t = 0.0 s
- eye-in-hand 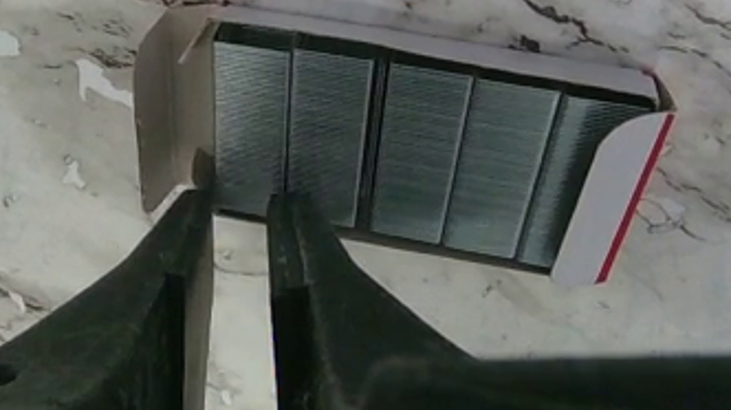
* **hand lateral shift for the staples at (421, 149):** 2.9 cm right.
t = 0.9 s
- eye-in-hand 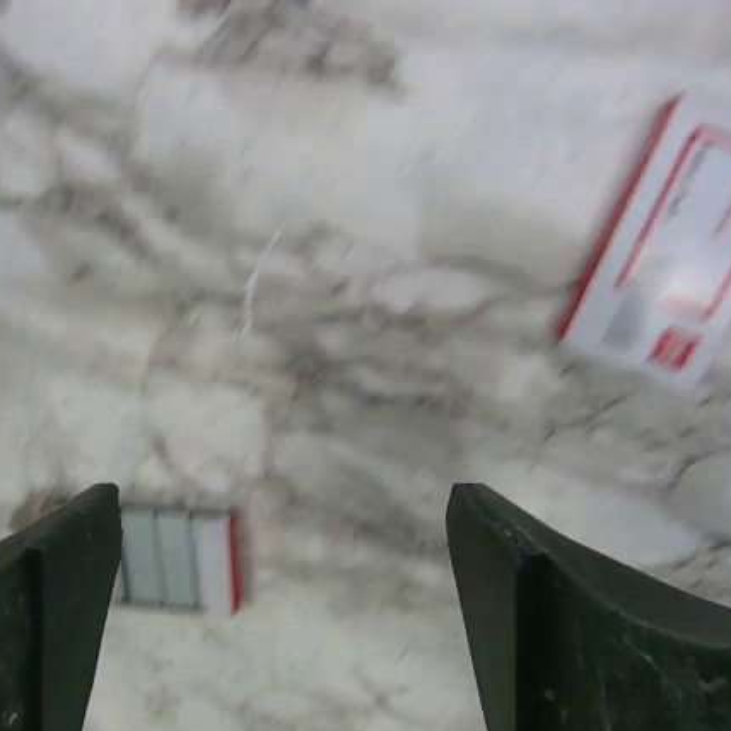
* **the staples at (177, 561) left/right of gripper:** Left.
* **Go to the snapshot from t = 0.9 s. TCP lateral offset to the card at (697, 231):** 10.7 cm right.
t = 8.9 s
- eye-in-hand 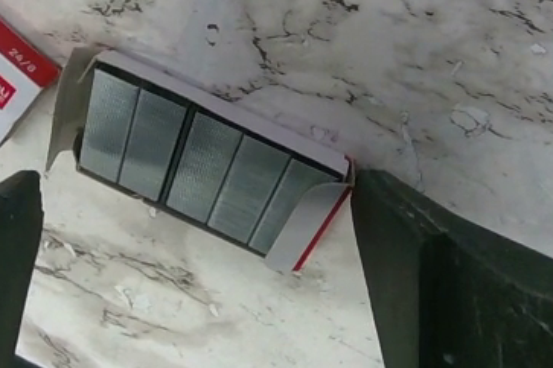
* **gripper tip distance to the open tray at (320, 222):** 3.3 cm.
